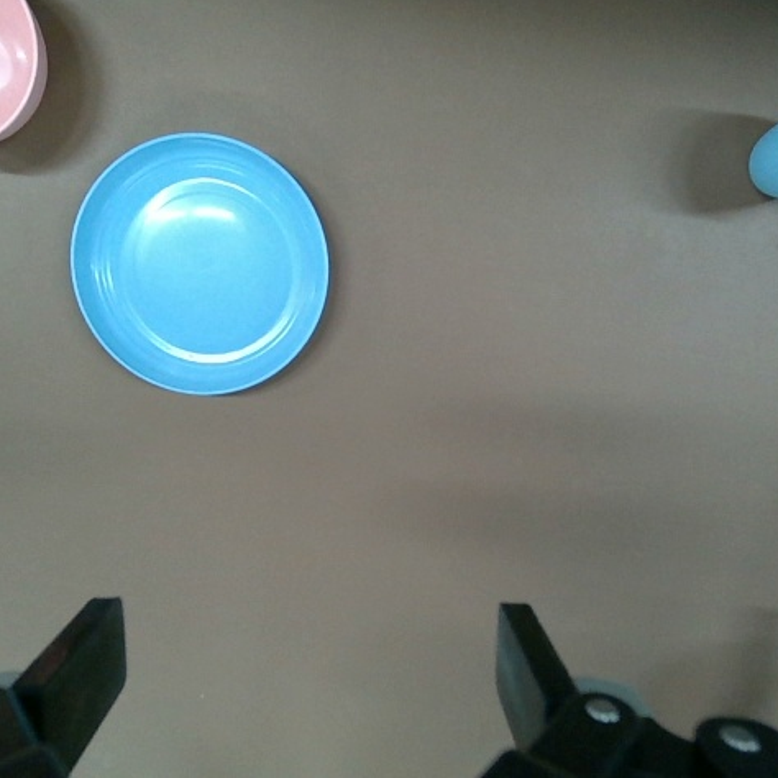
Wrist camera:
**Hooking the blue plate at pixel (199, 260) and towing it rightward across the picture would take it which way, toward the centre or away from the centre?**
toward the centre

**To get the blue plate at pixel (199, 260) out of the picture by the longest sideways route, do I slide it left or right?**
right

